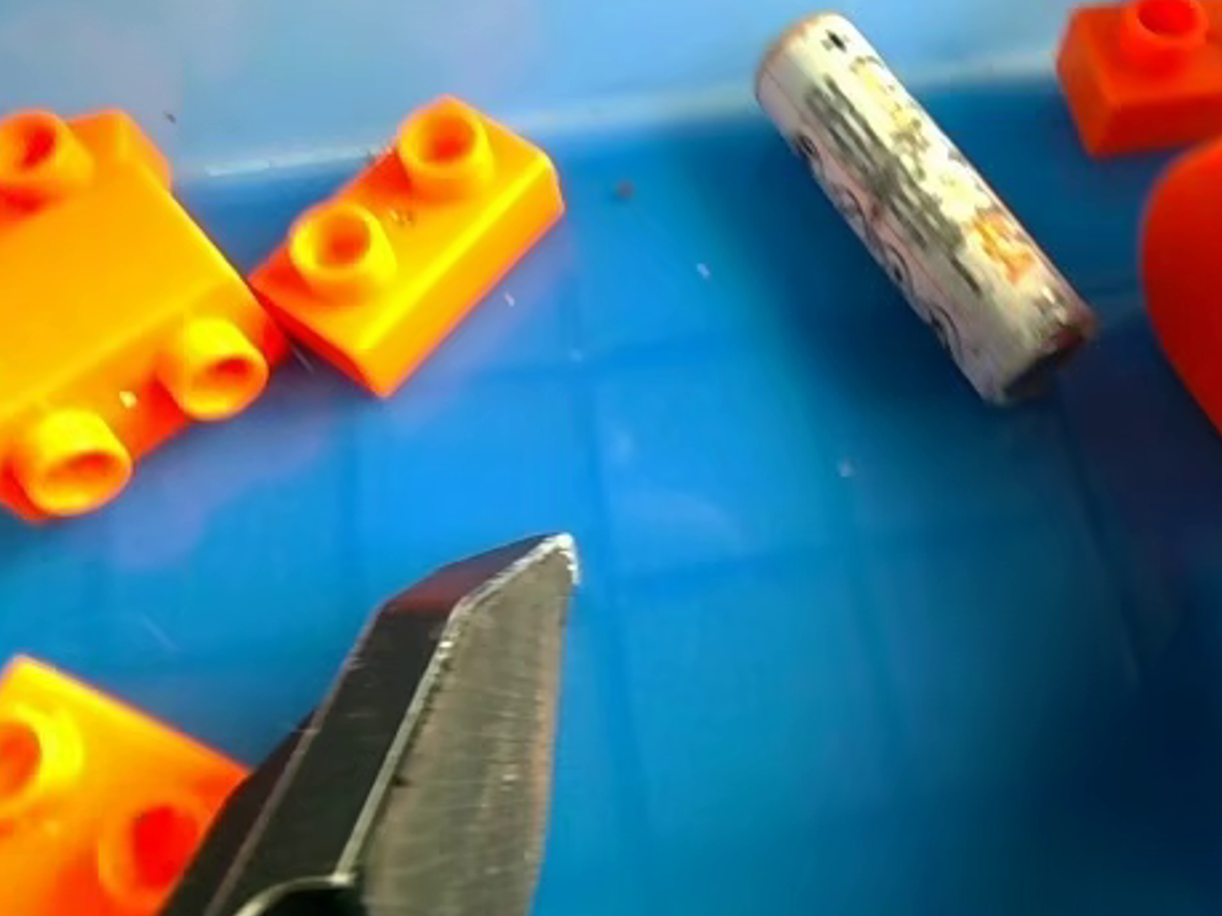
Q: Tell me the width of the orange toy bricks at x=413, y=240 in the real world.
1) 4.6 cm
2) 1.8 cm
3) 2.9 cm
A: 2)
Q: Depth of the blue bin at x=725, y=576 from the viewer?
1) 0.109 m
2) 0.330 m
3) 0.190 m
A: 1)
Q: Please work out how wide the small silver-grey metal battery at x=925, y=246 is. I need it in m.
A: 0.014 m
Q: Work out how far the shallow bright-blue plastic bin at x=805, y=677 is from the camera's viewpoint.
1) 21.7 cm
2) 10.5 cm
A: 2)
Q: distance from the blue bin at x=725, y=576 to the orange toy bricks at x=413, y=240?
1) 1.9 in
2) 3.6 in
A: 1)
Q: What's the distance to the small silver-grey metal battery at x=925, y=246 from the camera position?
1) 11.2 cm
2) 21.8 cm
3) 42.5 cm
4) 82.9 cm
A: 1)
